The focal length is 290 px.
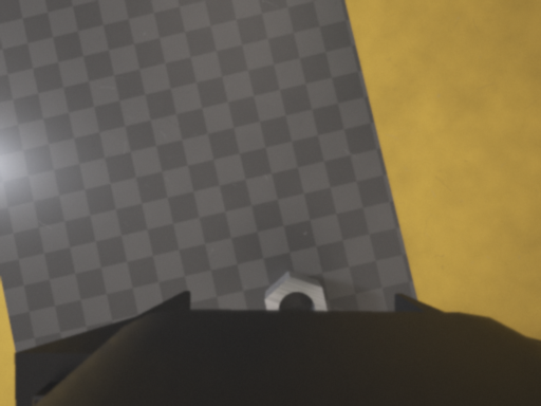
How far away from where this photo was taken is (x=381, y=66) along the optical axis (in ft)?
0.707

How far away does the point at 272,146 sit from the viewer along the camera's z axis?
0.706 feet

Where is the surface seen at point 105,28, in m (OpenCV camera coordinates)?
(-0.124, -0.131, 0.220)

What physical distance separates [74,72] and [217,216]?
6.00 inches

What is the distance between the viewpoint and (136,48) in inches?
8.63

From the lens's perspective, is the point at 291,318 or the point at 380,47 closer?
the point at 291,318

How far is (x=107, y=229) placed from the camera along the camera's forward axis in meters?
0.216

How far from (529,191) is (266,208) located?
19.0 cm

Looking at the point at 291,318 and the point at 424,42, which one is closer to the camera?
the point at 291,318

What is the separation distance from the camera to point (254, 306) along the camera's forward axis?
0.212 metres

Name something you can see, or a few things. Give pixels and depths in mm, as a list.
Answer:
- nut [295, 284]: 192 mm

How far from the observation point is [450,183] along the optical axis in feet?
0.696

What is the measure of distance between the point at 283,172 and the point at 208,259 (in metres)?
0.084

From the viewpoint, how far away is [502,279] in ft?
0.687

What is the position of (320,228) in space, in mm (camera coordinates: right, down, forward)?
(36, 19, 213)

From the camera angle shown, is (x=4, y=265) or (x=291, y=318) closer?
(x=291, y=318)

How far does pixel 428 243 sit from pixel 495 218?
51 millimetres

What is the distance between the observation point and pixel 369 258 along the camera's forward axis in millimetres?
212
